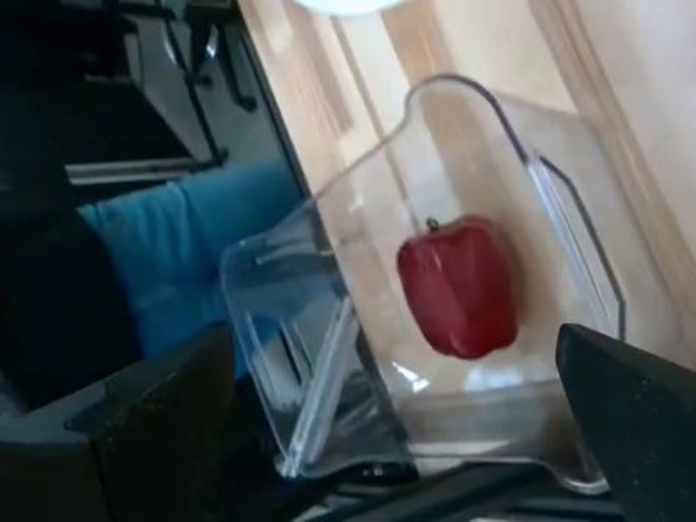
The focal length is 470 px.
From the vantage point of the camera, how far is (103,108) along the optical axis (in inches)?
93.29

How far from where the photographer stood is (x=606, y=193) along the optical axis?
24.0cm

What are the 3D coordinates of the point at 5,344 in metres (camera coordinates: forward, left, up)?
(0.625, 0.456, -0.111)

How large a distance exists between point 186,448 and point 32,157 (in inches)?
93.95

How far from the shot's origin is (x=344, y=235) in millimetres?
400

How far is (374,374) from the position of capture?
0.396 meters

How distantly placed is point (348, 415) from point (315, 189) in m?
0.193

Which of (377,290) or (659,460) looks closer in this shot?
(659,460)

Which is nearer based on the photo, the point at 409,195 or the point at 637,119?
the point at 637,119

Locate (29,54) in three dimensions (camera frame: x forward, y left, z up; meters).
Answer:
(1.354, 0.914, 0.593)

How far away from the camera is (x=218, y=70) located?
2.080 m

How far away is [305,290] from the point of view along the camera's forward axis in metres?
0.378

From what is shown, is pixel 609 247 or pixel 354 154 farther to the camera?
pixel 354 154

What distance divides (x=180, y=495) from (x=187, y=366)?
0.022 metres

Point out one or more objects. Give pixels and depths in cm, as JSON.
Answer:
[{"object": "red pepper", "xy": [460, 284], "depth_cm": 25.4}]

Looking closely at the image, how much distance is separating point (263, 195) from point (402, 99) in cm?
58.0

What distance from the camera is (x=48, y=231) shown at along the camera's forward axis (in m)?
0.679

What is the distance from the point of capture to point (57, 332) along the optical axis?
2.175 ft
